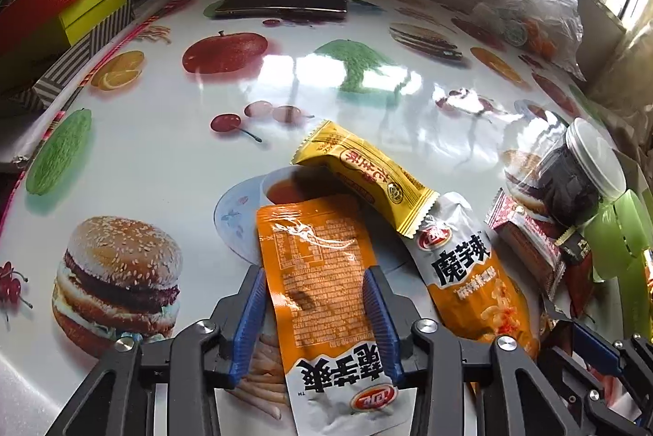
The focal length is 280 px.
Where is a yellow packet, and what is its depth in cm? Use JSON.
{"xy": [360, 165], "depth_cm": 13.9}
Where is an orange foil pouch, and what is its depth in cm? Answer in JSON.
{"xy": [478, 302], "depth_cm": 11.6}
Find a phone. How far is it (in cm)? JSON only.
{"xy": [308, 6], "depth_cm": 27.5}
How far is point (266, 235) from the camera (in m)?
0.13
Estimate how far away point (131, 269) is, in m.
0.12
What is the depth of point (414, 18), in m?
0.31
